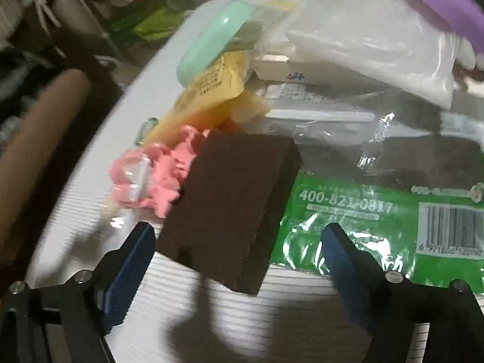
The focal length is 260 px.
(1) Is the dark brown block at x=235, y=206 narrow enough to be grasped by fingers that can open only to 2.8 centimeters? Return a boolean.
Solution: False
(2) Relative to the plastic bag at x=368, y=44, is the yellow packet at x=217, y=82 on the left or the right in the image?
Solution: Left
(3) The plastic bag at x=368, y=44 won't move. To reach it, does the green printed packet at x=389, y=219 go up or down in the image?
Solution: Up
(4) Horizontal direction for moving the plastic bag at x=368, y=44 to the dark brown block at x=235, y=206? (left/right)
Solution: Left
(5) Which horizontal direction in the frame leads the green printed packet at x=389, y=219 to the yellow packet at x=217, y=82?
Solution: Left
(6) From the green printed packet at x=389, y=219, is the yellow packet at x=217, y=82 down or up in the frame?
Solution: Up
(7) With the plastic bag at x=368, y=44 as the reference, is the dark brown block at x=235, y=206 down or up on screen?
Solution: Down
